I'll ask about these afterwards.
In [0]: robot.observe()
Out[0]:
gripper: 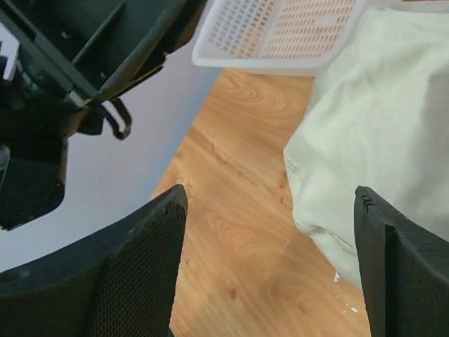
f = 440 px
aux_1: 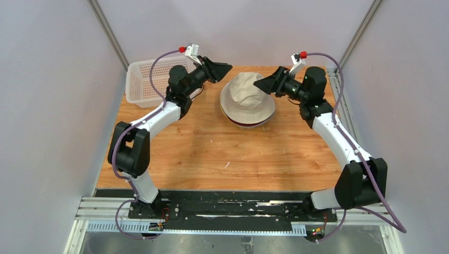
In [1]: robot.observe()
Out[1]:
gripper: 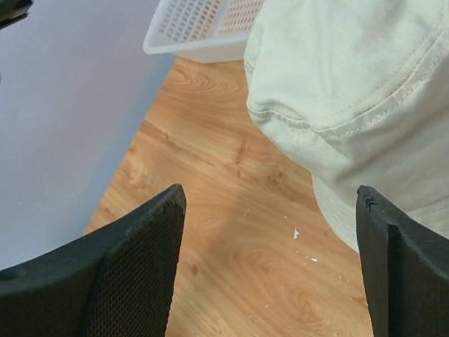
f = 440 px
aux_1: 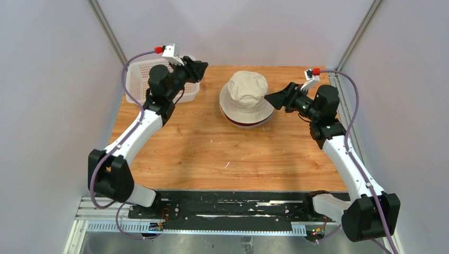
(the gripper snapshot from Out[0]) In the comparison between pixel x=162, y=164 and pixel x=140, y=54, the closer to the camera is pixel x=140, y=54.
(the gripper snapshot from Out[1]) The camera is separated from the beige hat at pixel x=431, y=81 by 176 mm.
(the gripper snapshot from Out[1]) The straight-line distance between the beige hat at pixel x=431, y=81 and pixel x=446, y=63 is 10 mm.
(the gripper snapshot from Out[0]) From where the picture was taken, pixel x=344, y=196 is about 195 mm away.
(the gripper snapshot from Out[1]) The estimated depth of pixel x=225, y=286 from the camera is 554 mm.
